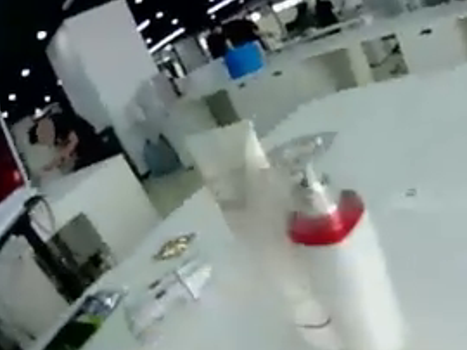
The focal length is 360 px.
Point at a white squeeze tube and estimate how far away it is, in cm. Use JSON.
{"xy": [246, 189], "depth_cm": 20.8}
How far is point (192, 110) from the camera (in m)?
3.85
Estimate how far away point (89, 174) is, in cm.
207.6
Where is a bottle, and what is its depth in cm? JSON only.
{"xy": [331, 231], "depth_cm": 18.2}
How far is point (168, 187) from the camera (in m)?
3.87
